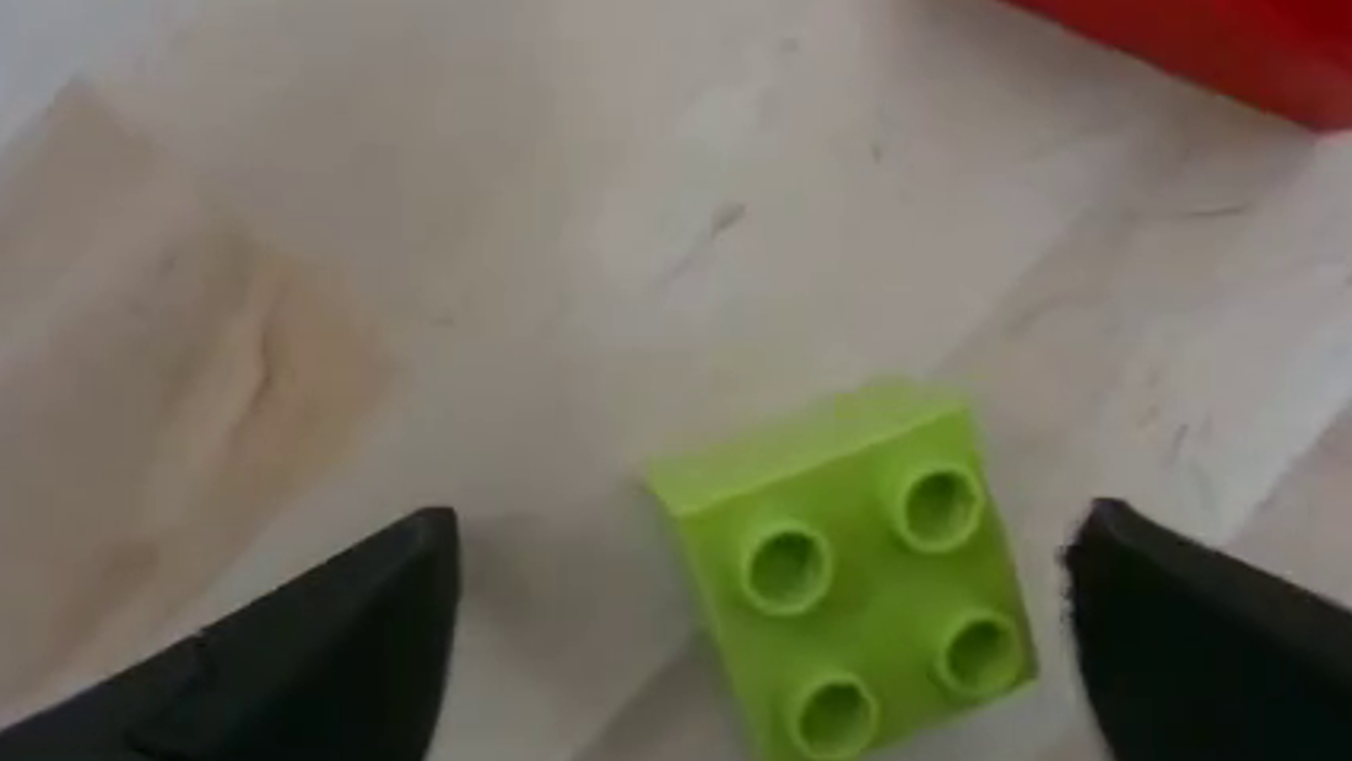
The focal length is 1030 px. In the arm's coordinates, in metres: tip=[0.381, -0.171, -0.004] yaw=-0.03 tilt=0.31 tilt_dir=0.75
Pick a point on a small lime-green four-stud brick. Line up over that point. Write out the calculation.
Small lime-green four-stud brick: at (852, 575)
Spot straight below the gripper: (761, 543)
Gap right in the image ≈ 0.006 m
Gap up in the image ≈ -0.001 m
Image right, in the arm's axes = (cos(yaw), sin(yaw)) = (cos(-0.03), sin(-0.03)) = (1.000, -0.030)
Image up, in the arm's axes = (-sin(yaw), cos(yaw)) = (0.030, 1.000)
Move = gap right × image right + gap up × image up = 0.006 × (1.000, -0.030) + (-0.001) × (0.030, 1.000) = (0.006, -0.001) m
Goal = tip + move = (0.381, -0.171) + (0.006, -0.001) = (0.387, -0.172) m
Distance to move = √(0.006² + (-0.001)²) = 0.006 m
Lined up before the move (within 0.02 m)? 0.006 < 0.02, so yes
